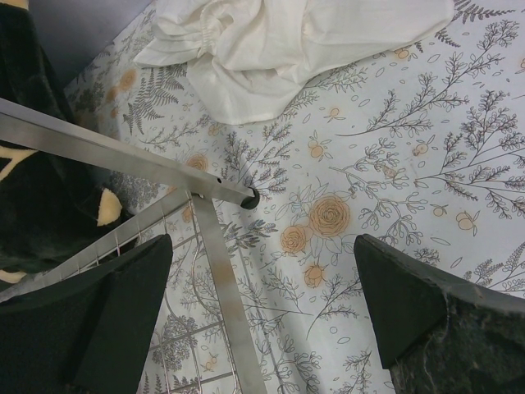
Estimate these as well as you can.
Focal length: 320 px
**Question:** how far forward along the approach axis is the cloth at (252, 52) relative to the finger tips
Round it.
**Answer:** 25 centimetres

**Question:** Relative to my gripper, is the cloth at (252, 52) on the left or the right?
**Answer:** left

